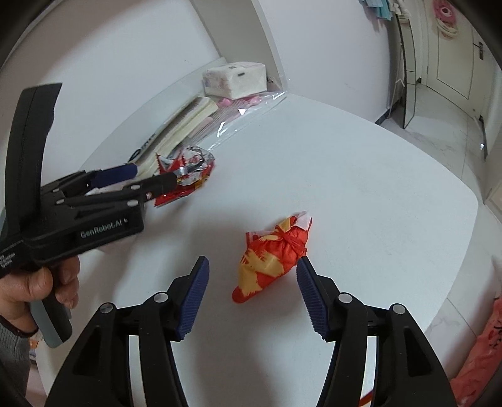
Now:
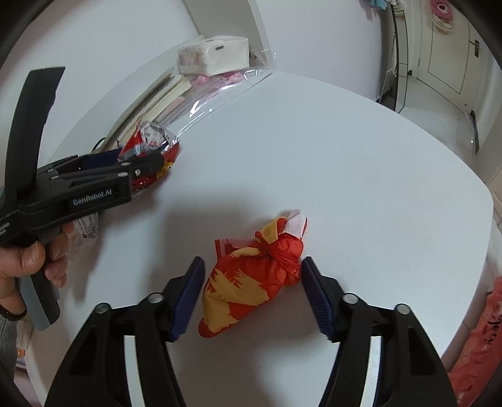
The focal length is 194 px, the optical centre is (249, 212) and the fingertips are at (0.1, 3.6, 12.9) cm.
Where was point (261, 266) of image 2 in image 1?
[279, 247]
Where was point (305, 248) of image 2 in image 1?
[309, 238]
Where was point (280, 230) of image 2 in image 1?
[292, 224]
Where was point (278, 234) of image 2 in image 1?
[291, 226]
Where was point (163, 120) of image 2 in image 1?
[194, 136]
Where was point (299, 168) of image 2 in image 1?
[309, 181]
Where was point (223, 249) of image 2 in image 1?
[252, 239]
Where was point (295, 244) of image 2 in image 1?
[302, 233]
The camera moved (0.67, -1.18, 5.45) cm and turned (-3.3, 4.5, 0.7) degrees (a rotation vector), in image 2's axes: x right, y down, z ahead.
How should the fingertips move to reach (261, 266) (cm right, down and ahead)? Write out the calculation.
Same point in image 1: (279, 247)
Lens distortion: small
Without the rotation = (279, 247) rotated by (3.3, -4.5, -0.7) degrees = (264, 235)
Parallax in y = 235 - 266 = -31 px
Pixels from centre = 235 - 212 = 23 px
Depth = (focal length · move down - pixels from centre · move ahead) / parallax = (194 · (-1.18) - 23 · 5.45) / (-31) = (-228.92 - 125.35) / (-31) = -354.27 / (-31) = 11.4 cm
Right of the camera = (x - centre x) · depth / focal length = (261 - 249) · 11.4 / 194 = 0.7 cm
Down from the camera = (y - centre y) · depth / focal length = (266 - 212) · 11.4 / 194 = 3.2 cm
Offset = (right, down, depth) - fingertips = (0.7, 3.2, 11.4) - (0.1, 3.6, 12.9) = (0.6, -0.4, -1.5) cm
Between the fingers? yes
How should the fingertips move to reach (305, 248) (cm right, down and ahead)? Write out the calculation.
Same point in image 1: (309, 238)
Lens distortion: small
Without the rotation = (309, 238) rotated by (3.3, -4.5, -0.7) degrees = (293, 226)
Parallax in y = 226 - 248 = -22 px
Pixels from centre = 226 - 212 = 14 px
Depth = (focal length · move down - pixels from centre · move ahead) / parallax = (194 · (-1.18) - 14 · 5.45) / (-22) = (-228.92 - 76.3) / (-22) = -305.22 / (-22) = 13.9 cm
Right of the camera ≈ 4.2 cm
Down from the camera ≈ 2.7 cm
Offset = (right, down, depth) - fingertips = (4.2, 2.7, 13.9) - (0.1, 3.6, 12.9) = (4.1, -0.9, 1.0) cm
Between the fingers? maybe
